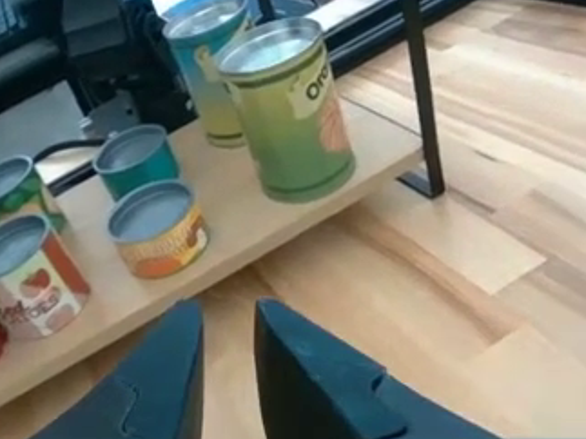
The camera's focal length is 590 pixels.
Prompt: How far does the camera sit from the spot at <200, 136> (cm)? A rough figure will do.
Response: roughly 52 centimetres

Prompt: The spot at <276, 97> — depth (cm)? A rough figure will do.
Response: roughly 36 centimetres

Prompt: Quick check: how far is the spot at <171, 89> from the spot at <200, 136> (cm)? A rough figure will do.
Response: roughly 7 centimetres

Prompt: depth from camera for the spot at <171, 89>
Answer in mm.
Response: roughly 555 millimetres

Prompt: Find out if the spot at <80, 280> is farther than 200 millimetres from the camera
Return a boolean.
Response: true

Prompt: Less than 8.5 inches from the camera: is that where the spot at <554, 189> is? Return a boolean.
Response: false

